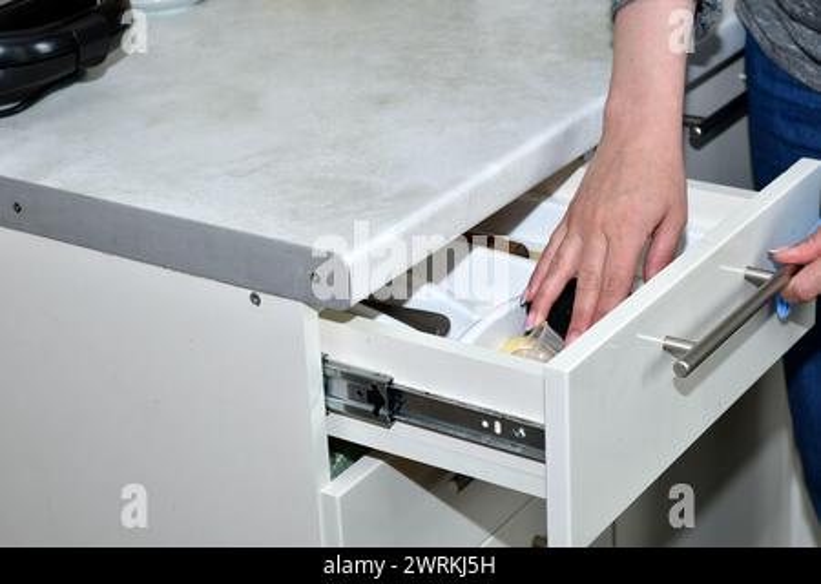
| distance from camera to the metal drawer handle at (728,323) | 6.2 ft. |
